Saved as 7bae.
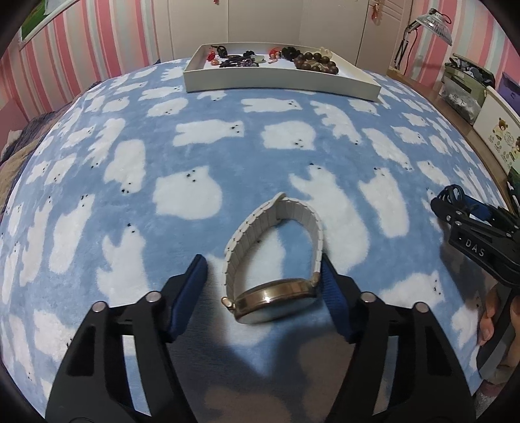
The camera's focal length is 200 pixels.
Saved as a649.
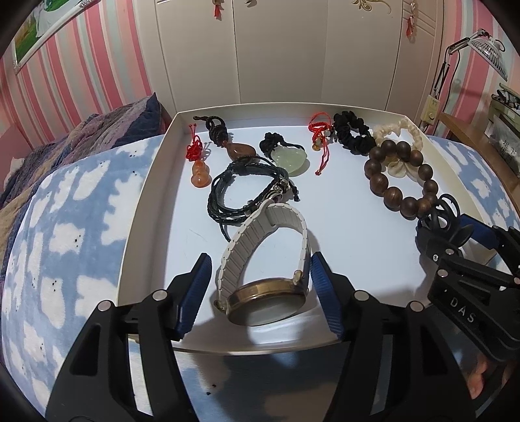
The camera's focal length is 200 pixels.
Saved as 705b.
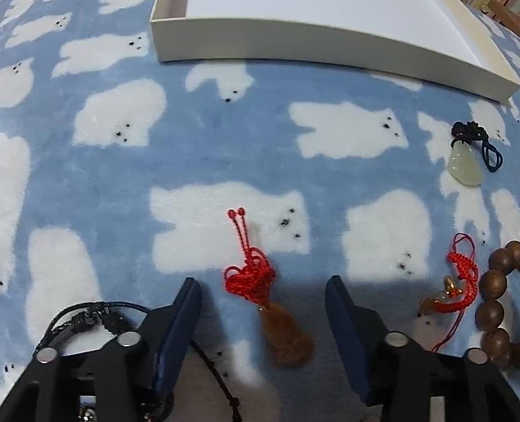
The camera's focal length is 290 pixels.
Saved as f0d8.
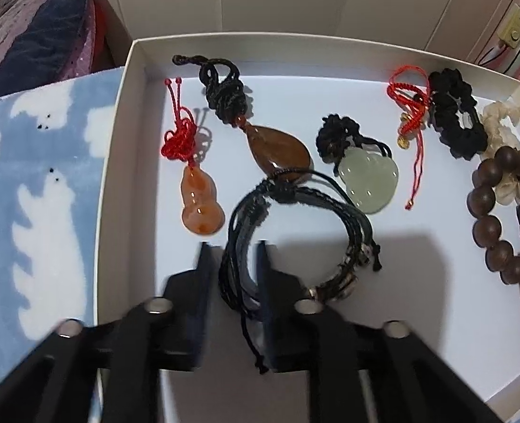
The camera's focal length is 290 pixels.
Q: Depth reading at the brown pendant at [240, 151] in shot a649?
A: 19.6 centimeters.
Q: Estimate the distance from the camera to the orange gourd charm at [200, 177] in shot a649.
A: 18.1 centimeters.
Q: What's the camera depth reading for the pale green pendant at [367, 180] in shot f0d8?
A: 14.4 centimeters.
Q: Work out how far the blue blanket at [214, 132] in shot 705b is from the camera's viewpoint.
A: 15.2 centimeters.
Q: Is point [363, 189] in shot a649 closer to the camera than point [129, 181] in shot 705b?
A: No.
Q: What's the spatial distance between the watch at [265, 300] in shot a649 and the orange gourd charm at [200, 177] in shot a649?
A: 13.2 centimeters.
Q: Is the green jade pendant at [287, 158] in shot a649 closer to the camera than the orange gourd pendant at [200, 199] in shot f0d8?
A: No.
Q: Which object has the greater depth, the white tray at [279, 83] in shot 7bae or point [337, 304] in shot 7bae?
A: The white tray at [279, 83] in shot 7bae.
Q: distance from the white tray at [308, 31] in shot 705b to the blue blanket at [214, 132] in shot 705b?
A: 8.6 centimeters.
